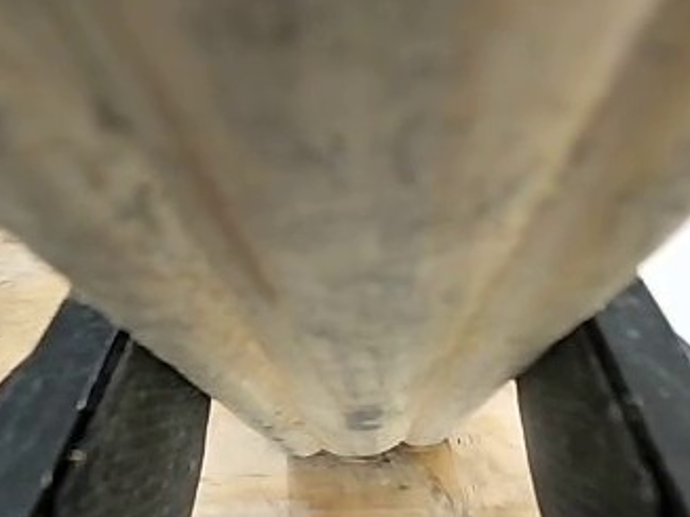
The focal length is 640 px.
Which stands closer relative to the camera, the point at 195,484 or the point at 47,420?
the point at 47,420

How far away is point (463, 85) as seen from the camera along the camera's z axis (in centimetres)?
4.5

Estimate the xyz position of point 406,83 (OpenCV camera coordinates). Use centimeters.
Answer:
(0.4, -1.2, 4.4)

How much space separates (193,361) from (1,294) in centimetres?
12.9

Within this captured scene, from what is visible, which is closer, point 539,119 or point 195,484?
point 539,119

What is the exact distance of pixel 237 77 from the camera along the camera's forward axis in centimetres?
4.4

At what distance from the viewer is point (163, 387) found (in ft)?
0.240

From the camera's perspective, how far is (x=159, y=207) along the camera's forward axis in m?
0.055

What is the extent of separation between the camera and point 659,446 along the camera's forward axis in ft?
0.188

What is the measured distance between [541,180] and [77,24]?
38 mm

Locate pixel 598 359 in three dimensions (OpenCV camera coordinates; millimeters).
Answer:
(25, 10, 64)

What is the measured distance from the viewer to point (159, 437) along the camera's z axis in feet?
0.239

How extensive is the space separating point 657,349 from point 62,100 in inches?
2.27

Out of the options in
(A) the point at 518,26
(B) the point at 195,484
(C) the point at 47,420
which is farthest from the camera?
(B) the point at 195,484

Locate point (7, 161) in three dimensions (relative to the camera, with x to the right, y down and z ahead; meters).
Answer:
(-0.026, -0.007, 0.049)

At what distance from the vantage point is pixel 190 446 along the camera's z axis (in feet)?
0.268

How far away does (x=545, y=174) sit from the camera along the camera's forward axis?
0.054 meters

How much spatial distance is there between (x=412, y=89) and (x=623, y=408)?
3.7 centimetres

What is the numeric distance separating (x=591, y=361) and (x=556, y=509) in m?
0.020

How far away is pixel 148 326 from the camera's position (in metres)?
0.065

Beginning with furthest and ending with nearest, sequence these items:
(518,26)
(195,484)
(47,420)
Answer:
(195,484) → (47,420) → (518,26)

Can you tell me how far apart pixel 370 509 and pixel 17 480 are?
0.080 metres
